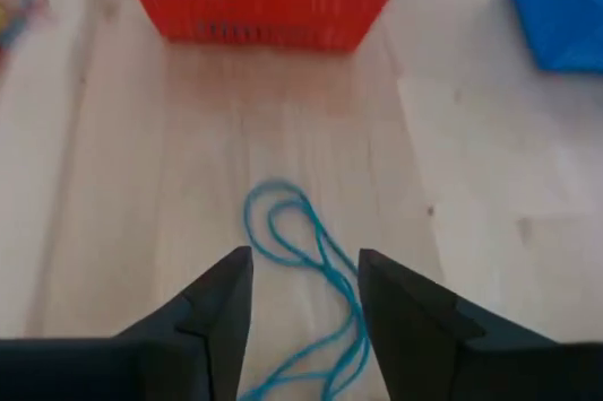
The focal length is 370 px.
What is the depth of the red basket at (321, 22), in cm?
21.5
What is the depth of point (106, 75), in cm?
21.8
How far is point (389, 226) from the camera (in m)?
0.188
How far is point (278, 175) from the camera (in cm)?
19.7
